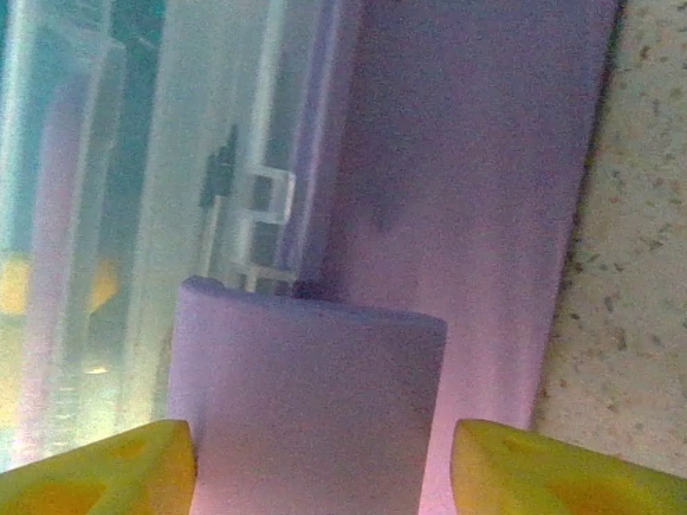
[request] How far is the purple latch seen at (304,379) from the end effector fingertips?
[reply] Something like 1.3 cm.
